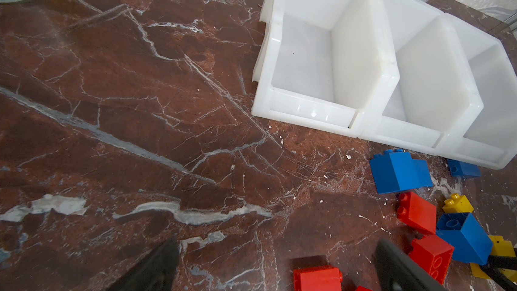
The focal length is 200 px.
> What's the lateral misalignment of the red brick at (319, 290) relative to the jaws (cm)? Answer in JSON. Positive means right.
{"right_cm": 3.8}
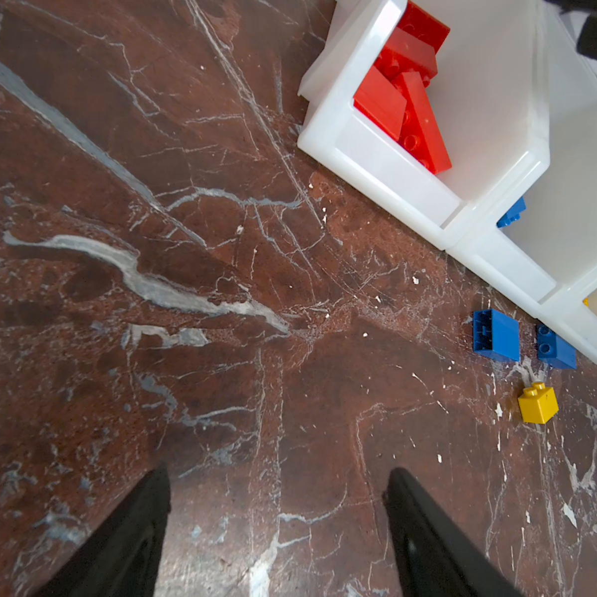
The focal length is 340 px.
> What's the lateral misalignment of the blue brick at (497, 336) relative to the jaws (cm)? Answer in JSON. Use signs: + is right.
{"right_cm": 17.0}
